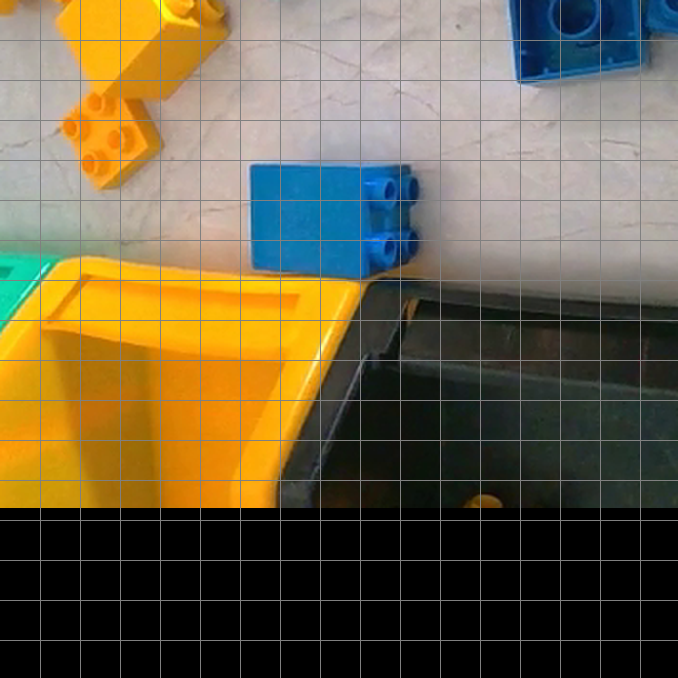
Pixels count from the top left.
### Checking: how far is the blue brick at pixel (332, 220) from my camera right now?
approximately 8.4 in

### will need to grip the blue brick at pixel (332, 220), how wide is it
approximately 1.2 in

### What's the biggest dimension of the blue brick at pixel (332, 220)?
approximately 1.9 in

